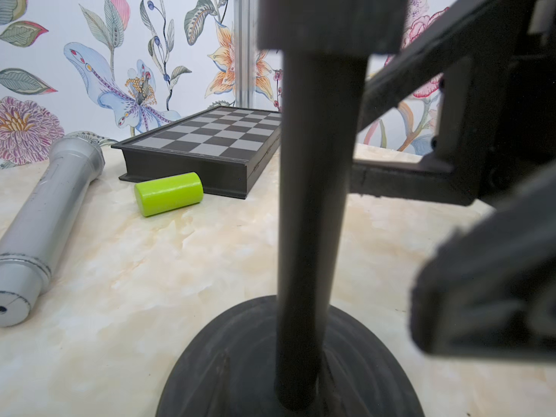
(1) Give the lateral move that would center the gripper on the chessboard box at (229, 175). (in centimeters) No need to be exact.
Solution: 5 centimeters to the left
(2) Give the lateral move that would center the gripper on the green cylinder. (in centimeters) No need to be exact.
Solution: 10 centimeters to the left
(3) How far into the scene is the green cylinder, counting from the camera? (in centimeters) No need to be exact.
Solution: 24 centimeters
(4) From the tips of the fingers, how far forward along the approach axis is the chessboard box? (in centimeters) No need to be exact.
Solution: 21 centimeters
